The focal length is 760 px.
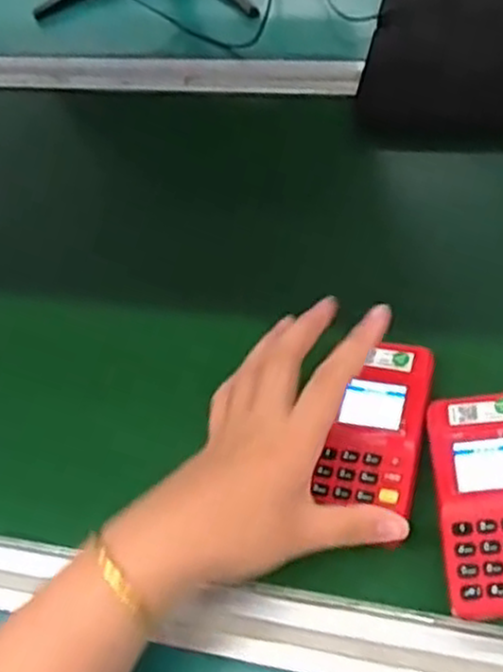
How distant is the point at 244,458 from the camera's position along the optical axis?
38.1 cm

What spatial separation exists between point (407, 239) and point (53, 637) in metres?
0.558

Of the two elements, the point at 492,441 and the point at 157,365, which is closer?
the point at 492,441

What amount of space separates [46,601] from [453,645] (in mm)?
200

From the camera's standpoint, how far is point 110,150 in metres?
1.011

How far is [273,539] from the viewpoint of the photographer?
368mm

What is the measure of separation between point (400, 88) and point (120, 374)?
324mm

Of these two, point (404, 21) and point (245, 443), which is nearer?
point (245, 443)

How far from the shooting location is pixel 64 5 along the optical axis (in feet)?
2.547

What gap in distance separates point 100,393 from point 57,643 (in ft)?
1.029

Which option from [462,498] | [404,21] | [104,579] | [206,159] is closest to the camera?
[104,579]

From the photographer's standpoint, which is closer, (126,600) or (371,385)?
(126,600)

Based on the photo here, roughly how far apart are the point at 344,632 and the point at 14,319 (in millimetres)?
334

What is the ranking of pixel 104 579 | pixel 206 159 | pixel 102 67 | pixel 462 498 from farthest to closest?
pixel 206 159, pixel 102 67, pixel 462 498, pixel 104 579

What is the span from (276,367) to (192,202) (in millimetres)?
686

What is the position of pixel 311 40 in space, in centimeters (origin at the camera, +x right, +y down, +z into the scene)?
(5.5, -26.2, 68.4)

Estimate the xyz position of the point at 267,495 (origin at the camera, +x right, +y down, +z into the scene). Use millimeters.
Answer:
(8, 79, 373)

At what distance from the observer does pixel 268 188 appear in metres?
1.042

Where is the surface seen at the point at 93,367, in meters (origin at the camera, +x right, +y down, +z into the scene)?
(-0.127, 0.027, 0.630)

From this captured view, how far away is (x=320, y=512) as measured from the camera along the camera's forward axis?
0.371m

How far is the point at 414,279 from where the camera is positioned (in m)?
0.777

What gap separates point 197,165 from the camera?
101.5 cm

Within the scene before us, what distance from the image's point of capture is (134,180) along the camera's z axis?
1.032m
